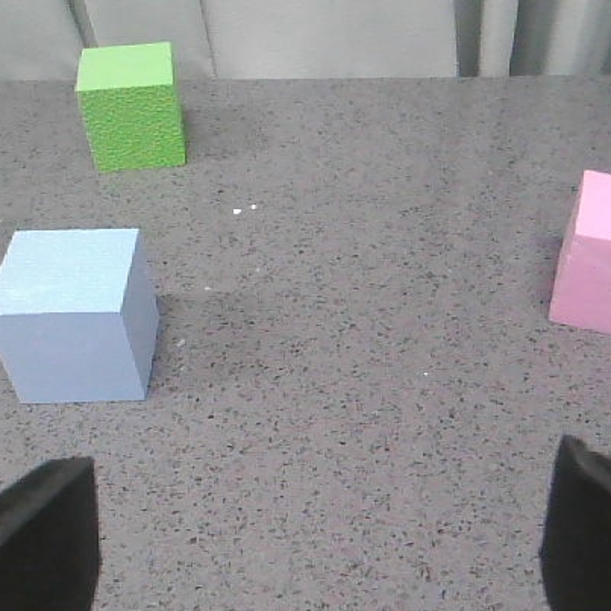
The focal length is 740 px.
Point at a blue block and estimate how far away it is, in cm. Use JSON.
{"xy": [68, 314], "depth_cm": 32.5}
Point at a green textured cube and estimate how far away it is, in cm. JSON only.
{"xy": [126, 82], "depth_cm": 47.8}
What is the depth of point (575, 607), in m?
0.098
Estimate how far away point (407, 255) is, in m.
0.446
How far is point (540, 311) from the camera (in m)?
0.409
